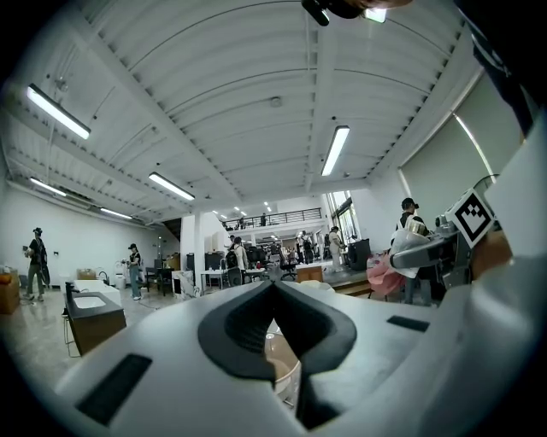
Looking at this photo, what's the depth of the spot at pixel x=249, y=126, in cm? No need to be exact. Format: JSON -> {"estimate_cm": 161}
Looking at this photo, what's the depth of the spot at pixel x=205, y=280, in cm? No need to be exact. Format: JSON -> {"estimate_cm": 355}
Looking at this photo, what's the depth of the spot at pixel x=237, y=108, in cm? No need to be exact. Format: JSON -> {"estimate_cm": 131}
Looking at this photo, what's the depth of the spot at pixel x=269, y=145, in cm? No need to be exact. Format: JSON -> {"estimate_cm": 203}
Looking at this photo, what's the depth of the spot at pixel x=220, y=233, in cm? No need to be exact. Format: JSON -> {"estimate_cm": 522}
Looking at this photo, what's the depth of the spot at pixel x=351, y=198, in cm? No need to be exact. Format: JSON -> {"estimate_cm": 456}
